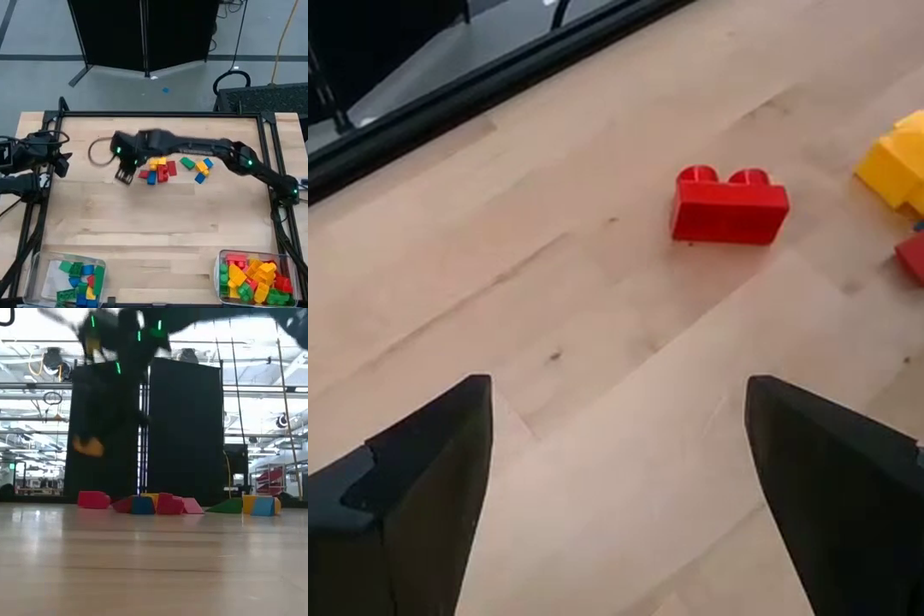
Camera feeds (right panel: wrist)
1. How far left/right must the TCP travel to sit in line with the red two-stud block located at (728,205)?
[a] 8.1cm to the right
[b] 8.1cm to the left
[a] 8.1cm to the right
2. How far must the end effector move forward until its tips are level with the red two-stud block located at (728,205)?
[a] 14.6cm
[b] 35.3cm
[c] 22.7cm
[d] 9.4cm
[c] 22.7cm
3. Quick one: in the hand's frame, is the red two-stud block located at (728,205) up or down from the tool line, and how far? Give it in centimeters.
0.5cm up
